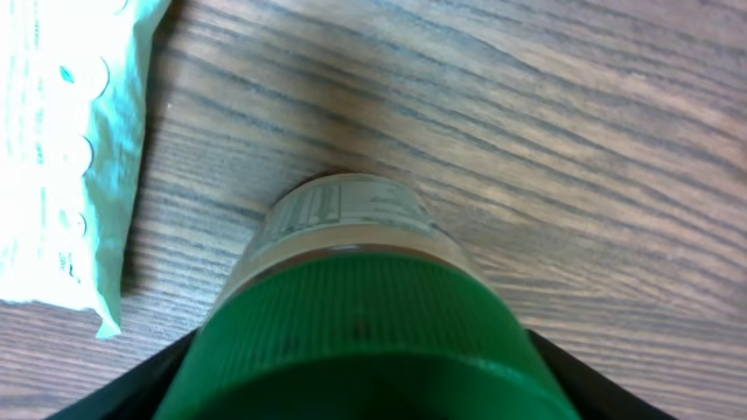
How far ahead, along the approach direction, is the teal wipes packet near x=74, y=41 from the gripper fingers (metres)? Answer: 0.015 metres in the pointing direction.
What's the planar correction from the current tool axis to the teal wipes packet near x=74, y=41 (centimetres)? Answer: Move the gripper 6.3 centimetres left and 7.0 centimetres up.
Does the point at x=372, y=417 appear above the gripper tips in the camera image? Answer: No.
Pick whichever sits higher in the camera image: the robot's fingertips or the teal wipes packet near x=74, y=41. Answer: In the camera image, the teal wipes packet near x=74, y=41 appears higher than the robot's fingertips.
